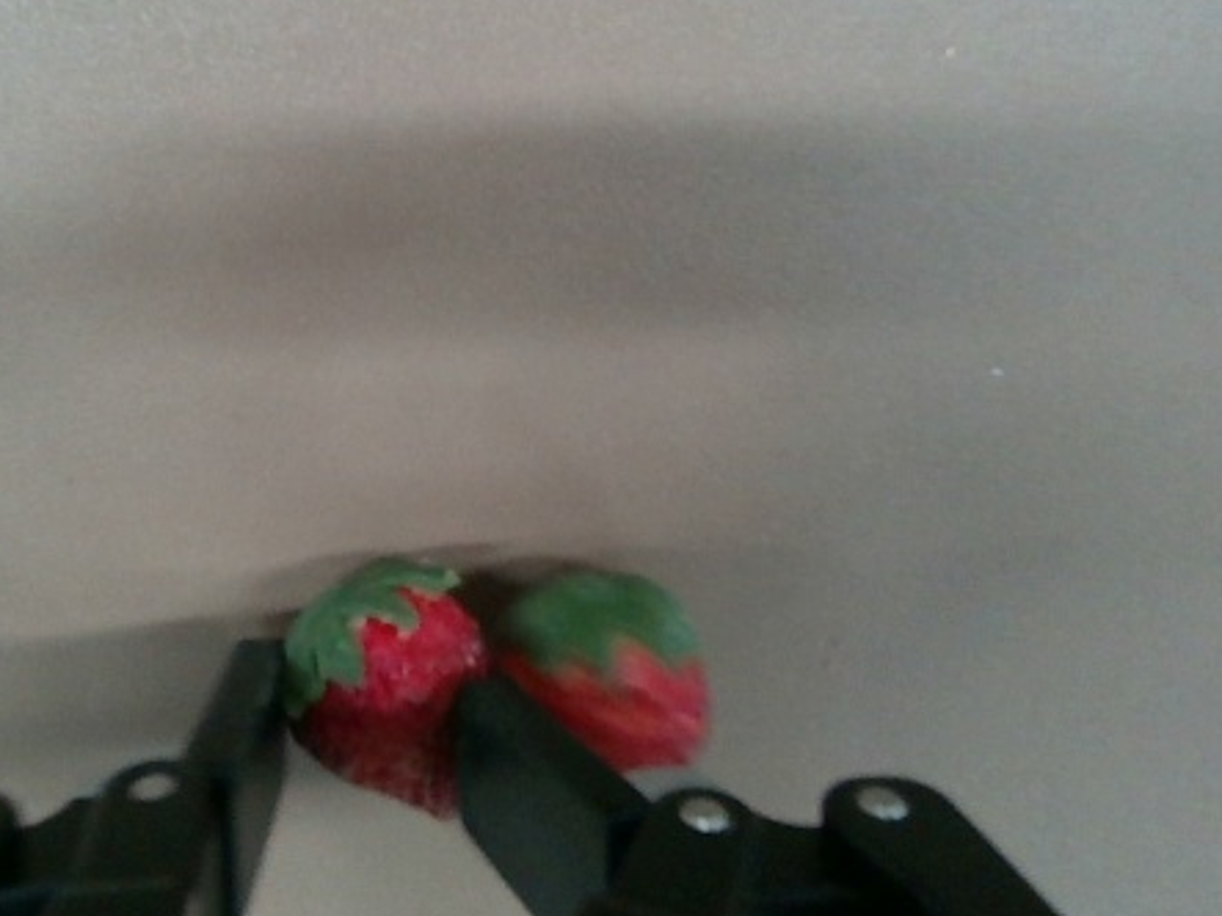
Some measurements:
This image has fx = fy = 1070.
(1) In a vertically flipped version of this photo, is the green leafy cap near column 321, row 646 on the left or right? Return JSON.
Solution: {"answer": "left"}
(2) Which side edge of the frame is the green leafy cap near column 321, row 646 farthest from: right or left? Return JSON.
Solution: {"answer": "right"}
